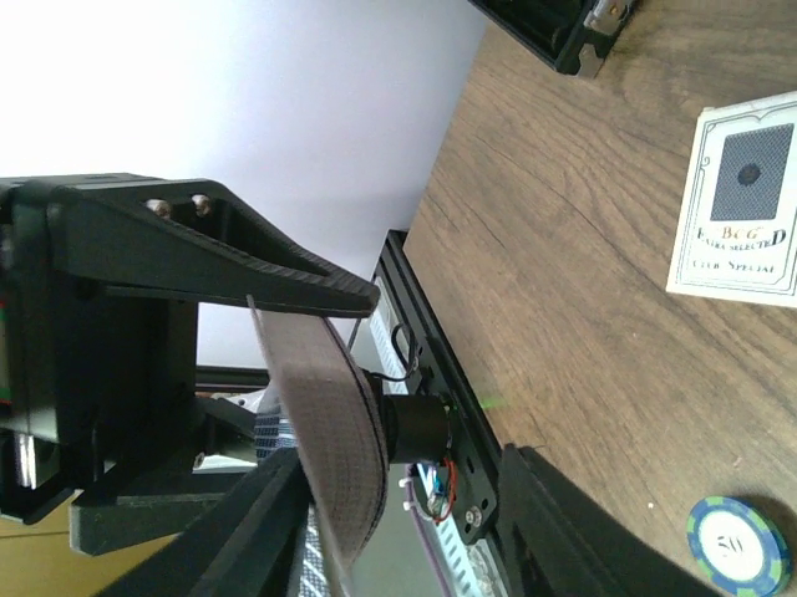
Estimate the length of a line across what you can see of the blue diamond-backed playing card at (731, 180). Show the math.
Actual span ≈ 9.0 cm
Edges: (731, 106), (731, 299)
Apparent span = 299 − 106 = 193 px
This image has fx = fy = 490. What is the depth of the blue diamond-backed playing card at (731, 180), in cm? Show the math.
Distance from the camera = focal length × actual span ÷ apparent span = 490 × 9.0 ÷ 193 = 22.8 cm
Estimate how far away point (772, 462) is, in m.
0.210
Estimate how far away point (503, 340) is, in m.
0.403
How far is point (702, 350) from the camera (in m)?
0.245
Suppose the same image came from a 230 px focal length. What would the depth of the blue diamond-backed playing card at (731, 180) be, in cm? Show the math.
Distance from the camera = focal length × actual span ÷ apparent span = 230 × 9.0 ÷ 193 = 10.7 cm
